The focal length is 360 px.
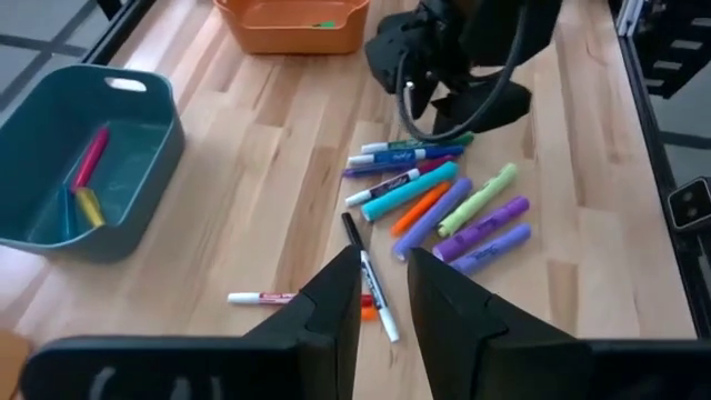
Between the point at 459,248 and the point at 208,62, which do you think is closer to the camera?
the point at 459,248

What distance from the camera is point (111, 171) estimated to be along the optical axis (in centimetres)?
41.3

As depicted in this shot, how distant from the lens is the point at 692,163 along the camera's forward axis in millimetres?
1538

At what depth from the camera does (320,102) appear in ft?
1.553

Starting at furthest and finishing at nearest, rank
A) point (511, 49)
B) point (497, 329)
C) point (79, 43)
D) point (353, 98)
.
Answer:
point (79, 43) > point (353, 98) > point (511, 49) > point (497, 329)

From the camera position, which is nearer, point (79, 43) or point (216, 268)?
point (216, 268)

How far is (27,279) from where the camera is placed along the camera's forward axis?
35.1 cm

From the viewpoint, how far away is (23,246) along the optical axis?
11.66 inches

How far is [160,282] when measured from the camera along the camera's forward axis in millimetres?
353

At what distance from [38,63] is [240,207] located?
213.9 cm

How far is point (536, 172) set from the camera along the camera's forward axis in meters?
0.425

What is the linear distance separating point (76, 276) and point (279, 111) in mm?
284

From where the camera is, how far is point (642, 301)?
352 mm

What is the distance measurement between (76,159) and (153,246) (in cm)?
15.7

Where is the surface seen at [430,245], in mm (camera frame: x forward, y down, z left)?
(376, 43, -76)

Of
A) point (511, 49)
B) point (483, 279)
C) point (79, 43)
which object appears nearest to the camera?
point (511, 49)

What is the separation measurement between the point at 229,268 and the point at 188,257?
0.150 feet

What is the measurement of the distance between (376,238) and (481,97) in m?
0.171

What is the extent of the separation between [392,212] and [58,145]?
0.380m

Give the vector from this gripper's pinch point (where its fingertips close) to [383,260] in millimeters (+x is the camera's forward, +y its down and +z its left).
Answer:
(258, 39, -16)

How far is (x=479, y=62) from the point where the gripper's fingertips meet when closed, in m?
0.215

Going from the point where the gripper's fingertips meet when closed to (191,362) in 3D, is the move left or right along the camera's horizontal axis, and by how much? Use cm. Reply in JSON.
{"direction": "left", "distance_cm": 2.6}

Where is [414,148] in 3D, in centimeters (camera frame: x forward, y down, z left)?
(42.9, -6.6, -6.8)

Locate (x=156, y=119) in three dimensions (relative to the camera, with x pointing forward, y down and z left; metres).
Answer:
(0.434, -0.102, 0.245)

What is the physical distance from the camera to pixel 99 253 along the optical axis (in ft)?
1.077

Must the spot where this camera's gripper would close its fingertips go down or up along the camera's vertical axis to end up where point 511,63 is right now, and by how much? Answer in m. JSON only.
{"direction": "up", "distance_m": 0.116}
